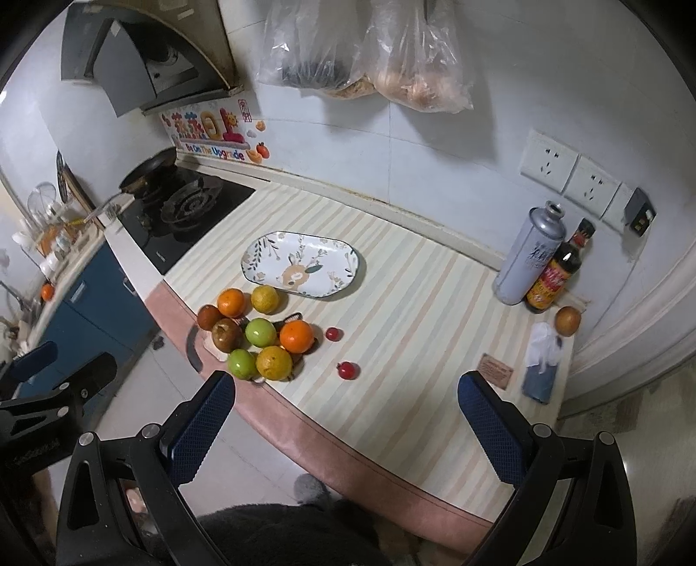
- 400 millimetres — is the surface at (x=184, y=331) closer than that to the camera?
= no
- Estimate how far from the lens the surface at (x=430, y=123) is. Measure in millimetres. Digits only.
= 404
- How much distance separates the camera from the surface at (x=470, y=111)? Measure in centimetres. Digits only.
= 34
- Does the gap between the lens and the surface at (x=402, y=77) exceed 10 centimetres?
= yes
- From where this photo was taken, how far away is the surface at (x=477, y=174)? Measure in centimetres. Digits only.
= 43
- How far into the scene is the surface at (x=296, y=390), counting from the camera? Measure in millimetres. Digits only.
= 464
